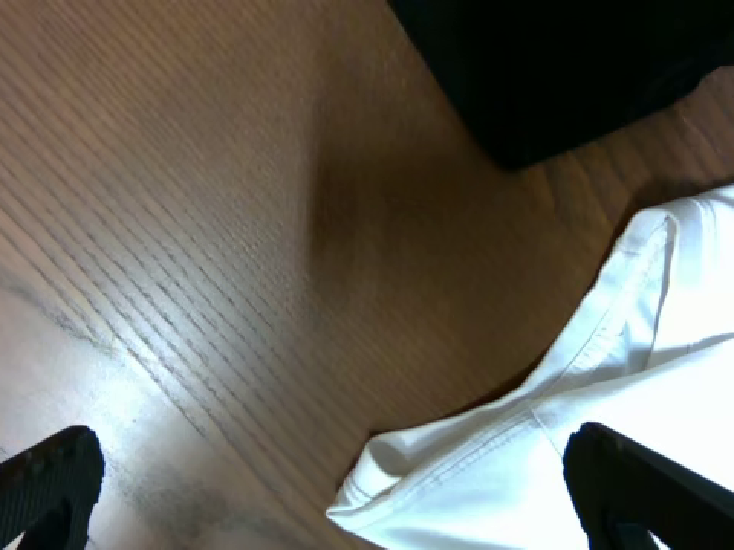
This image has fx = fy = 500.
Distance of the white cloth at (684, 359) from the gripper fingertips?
0.199 metres
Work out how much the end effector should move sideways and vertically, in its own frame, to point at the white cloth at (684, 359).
right by 0.155 metres; down by 0.058 metres
